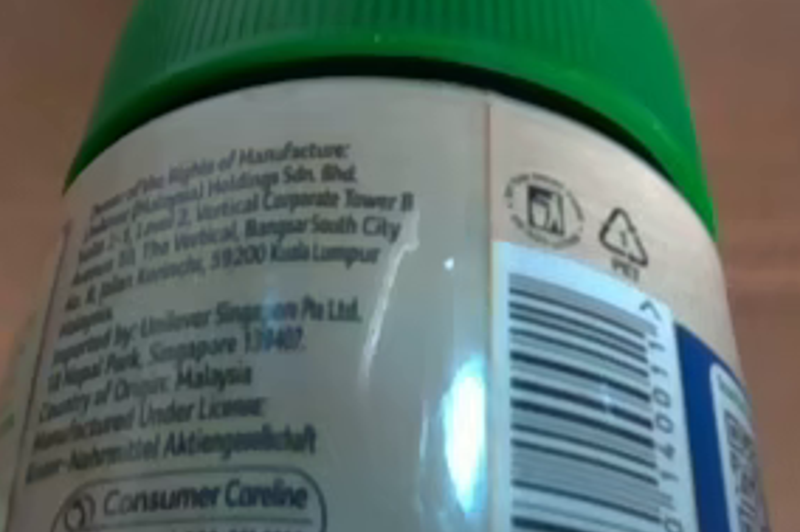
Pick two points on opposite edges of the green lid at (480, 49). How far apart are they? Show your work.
Real span ≈ 5.3 cm
Endpoints: (129, 19), (677, 67)
Span in the image = sqrt((677 - 129)^2 + (67 - 19)^2) = 550 px
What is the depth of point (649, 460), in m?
0.066
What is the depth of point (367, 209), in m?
0.067
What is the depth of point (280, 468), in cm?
6.0
